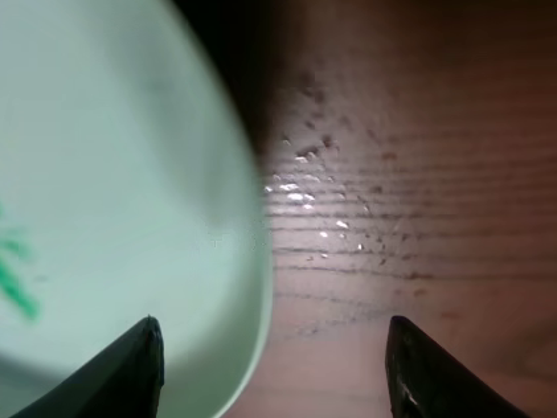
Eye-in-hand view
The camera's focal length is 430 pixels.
Estimate the camera's range to the spot at pixel column 381, row 287. (Unit: centimetres) Answer in JSON. -> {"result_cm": 16.1}
Estimate the camera's range to the spot at pixel column 549, row 292. (Unit: centimetres) Answer in JSON. -> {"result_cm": 15.7}
Estimate the camera's range to the spot at pixel column 282, row 308. (Unit: centimetres) Answer in JSON. -> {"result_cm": 17.1}
Estimate the camera's range to the spot at pixel column 418, row 315. (Unit: centimetres) Answer in JSON. -> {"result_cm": 16.8}
Estimate the camera's range to the spot at pixel column 555, row 46. (Unit: centimetres) Answer in JSON. -> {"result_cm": 11.0}
Estimate the camera's range to the spot at pixel column 372, row 248. (Unit: centimetres) Answer in JSON. -> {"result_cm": 15.1}
From where this photo was taken, how far away is the spot at pixel column 319, row 171 (centimetres)? Answer in JSON. -> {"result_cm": 13.5}
